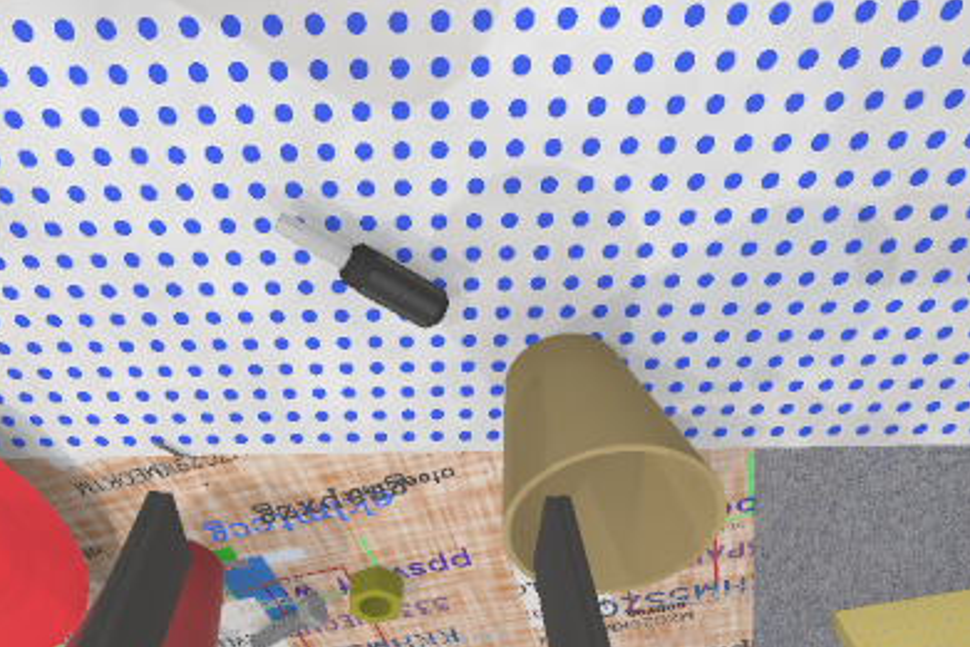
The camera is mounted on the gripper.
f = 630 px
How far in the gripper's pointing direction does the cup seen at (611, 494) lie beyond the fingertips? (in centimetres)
Around 11.3 centimetres to go.
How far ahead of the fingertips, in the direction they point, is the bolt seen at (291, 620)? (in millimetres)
Roughly 146 millimetres ahead of the tips.
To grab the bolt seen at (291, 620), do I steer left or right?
My answer: left.
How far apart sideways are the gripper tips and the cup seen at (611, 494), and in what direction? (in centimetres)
Probably 10.1 centimetres to the right.
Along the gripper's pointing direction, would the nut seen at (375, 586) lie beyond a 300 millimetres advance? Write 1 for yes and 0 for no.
0
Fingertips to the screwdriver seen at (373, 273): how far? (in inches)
I'd put it at 5.6 inches.
